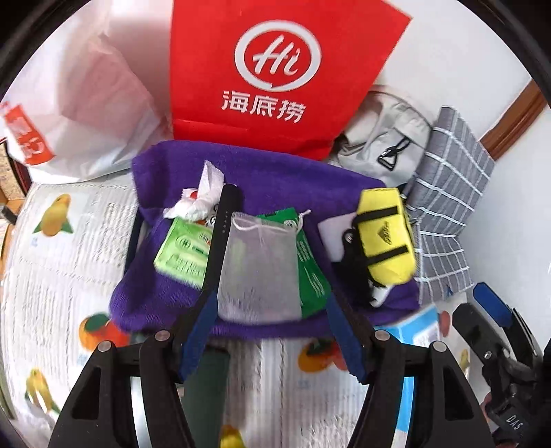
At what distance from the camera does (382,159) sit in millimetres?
278

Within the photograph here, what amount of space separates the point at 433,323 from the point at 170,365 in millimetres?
280

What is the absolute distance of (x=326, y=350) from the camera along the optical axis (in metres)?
0.210

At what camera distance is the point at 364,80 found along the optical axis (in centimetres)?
17.0

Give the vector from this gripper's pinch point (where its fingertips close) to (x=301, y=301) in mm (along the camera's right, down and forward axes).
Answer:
(31, 30, 82)

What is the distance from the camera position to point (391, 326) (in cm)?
19.4

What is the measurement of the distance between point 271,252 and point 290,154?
13.4 centimetres

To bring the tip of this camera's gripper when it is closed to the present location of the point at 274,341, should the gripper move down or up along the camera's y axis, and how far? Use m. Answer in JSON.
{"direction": "down", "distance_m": 0.070}

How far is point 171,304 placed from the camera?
0.178 meters

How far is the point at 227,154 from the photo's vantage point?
0.241m

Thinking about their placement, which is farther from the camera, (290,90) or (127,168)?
(127,168)

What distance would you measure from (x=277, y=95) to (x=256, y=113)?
34 millimetres

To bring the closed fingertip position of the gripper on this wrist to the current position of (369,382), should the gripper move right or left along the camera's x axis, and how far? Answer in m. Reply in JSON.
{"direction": "right", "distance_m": 0.036}

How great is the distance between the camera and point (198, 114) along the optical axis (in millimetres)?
214

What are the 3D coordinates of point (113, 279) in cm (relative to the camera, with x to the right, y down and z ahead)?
(-16.8, 4.2, 17.5)

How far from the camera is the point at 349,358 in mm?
74

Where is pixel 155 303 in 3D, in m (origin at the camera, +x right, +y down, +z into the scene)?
(-0.108, 0.059, 0.168)

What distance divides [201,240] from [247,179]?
0.367ft

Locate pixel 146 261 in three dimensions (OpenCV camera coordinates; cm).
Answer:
(-12.2, 2.2, 17.9)

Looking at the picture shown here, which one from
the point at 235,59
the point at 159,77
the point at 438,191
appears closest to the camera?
the point at 235,59

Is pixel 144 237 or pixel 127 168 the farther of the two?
pixel 127 168

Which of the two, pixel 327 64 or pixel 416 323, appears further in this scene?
pixel 416 323

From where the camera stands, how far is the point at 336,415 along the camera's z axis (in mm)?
178

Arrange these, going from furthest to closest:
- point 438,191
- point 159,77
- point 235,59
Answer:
point 438,191 > point 159,77 > point 235,59

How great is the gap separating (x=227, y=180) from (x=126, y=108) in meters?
0.159

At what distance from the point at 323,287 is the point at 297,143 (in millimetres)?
187

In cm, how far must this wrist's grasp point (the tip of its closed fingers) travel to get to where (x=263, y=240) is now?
9.5
